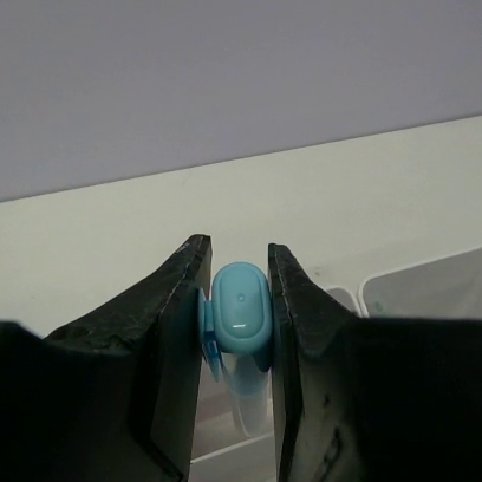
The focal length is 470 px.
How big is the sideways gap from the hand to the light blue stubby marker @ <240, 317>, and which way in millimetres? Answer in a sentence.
I need to move sideways to line up with the light blue stubby marker @ <240, 317>, and the move is 3 millimeters to the right.

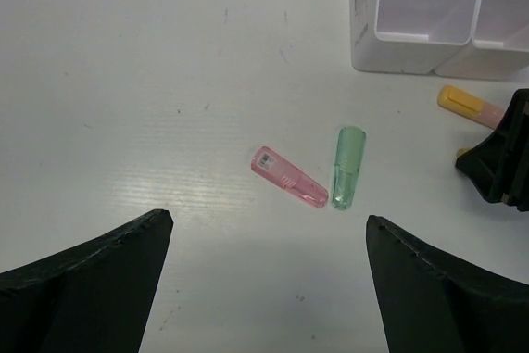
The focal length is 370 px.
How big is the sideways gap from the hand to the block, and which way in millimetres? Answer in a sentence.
I need to move sideways to line up with the block, and the move is 74 millimeters to the right.

